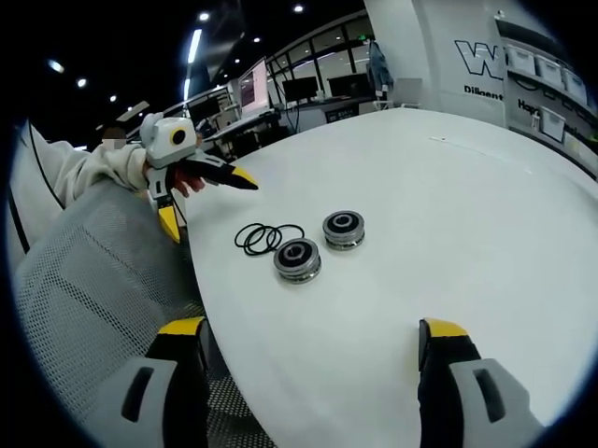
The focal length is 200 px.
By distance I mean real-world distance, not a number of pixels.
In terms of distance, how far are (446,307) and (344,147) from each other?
0.413 metres

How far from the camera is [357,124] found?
2.072 ft

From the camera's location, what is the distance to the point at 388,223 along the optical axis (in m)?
0.203

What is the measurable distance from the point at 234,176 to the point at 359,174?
0.197 meters

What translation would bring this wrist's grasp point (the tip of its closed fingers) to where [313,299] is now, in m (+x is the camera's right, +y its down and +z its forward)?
(0.001, -0.005, 0.029)

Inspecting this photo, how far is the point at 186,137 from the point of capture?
22.3 cm

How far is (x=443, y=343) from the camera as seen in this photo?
2.59 inches

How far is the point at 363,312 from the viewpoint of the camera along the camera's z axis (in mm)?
134

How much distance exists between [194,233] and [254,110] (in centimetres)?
71.1

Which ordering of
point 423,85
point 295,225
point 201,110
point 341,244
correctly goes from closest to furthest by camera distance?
point 341,244, point 295,225, point 423,85, point 201,110

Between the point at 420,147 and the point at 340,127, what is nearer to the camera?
the point at 420,147

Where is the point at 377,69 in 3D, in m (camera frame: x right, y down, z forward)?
(0.824, -1.907, 1.680)

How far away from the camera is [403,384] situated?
0.084 meters

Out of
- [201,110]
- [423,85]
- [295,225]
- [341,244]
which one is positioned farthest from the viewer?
[201,110]

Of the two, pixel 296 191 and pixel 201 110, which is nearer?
pixel 296 191

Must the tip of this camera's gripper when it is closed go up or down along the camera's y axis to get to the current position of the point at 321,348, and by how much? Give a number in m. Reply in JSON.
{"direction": "down", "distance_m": 0.022}

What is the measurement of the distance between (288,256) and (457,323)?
0.496ft

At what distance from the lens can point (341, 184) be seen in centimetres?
29.2

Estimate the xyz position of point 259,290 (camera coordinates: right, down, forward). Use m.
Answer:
(-0.045, 0.057, 0.173)

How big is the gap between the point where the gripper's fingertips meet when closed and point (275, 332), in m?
0.037

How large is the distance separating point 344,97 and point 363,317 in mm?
2649

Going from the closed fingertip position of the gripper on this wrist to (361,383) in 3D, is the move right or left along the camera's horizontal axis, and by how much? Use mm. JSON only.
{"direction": "right", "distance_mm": 30}

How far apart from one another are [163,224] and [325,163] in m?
0.302

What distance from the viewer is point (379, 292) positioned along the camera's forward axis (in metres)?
0.144

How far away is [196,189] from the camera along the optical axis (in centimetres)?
29.2

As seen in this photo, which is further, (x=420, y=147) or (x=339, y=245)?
(x=420, y=147)

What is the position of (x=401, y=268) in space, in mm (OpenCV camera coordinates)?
(81, 34, 155)
